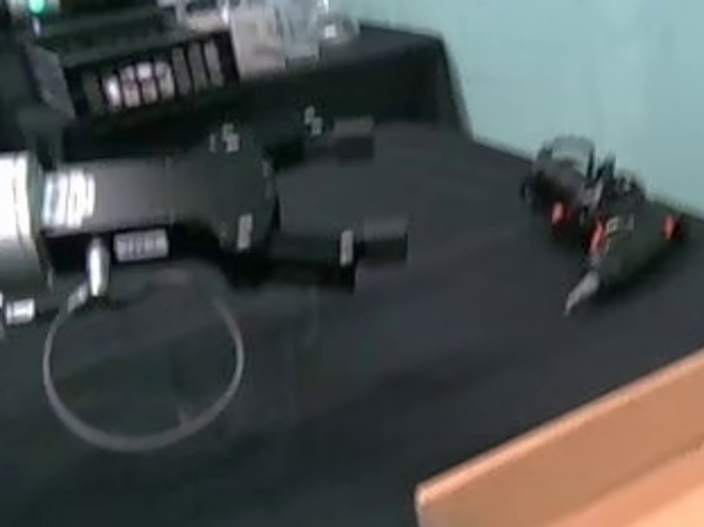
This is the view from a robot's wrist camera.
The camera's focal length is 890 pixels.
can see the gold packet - NO
